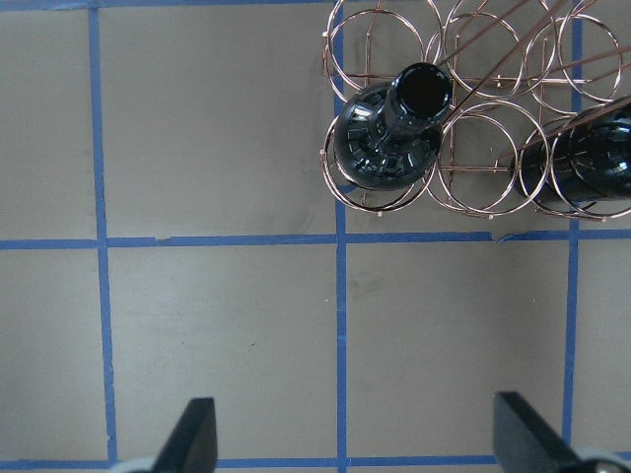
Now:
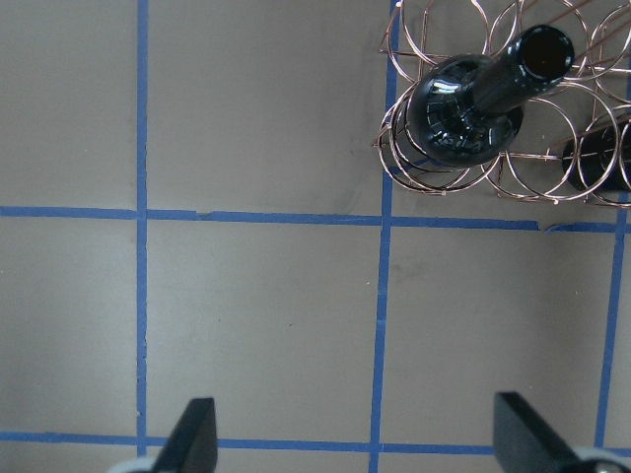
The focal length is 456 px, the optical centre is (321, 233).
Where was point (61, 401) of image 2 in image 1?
[33, 429]
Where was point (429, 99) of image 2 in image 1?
[350, 126]
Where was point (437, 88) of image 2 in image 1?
[357, 115]
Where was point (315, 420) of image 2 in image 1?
[283, 437]
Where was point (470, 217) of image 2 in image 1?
[424, 231]
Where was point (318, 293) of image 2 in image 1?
[279, 312]
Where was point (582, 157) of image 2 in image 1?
[523, 169]
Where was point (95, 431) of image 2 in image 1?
[67, 456]
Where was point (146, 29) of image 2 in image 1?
[97, 63]
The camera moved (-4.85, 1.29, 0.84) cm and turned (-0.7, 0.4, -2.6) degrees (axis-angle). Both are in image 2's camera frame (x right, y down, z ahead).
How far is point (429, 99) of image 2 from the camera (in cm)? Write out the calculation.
Match in image 1: (350, 126)
Lens distortion: small
Without the rotation = (350, 126) rotated by (0.7, -0.4, 2.6) degrees = (352, 122)
Shift in x = 352 - 429 = -77 px
Pixels from centre = 352 - 321 = 31 px
Depth = (focal length * move right - pixels from centre * move ahead) / shift = (456 * (-4.85) - 31 * 0.84) / (-77) = (-2211.6 - 26.04) / (-77) = -2237.64 / (-77) = 29.1 cm
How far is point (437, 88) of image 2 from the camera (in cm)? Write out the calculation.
Match in image 1: (357, 115)
Lens distortion: small
Without the rotation = (357, 115) rotated by (0.7, -0.4, 2.6) degrees = (359, 111)
Shift in x = 359 - 437 = -78 px
Pixels from centre = 359 - 321 = 38 px
Depth = (focal length * move right - pixels from centre * move ahead) / shift = (456 * (-4.85) - 38 * 0.84) / (-78) = (-2211.6 - 31.92) / (-78) = -2243.52 / (-78) = 28.8 cm
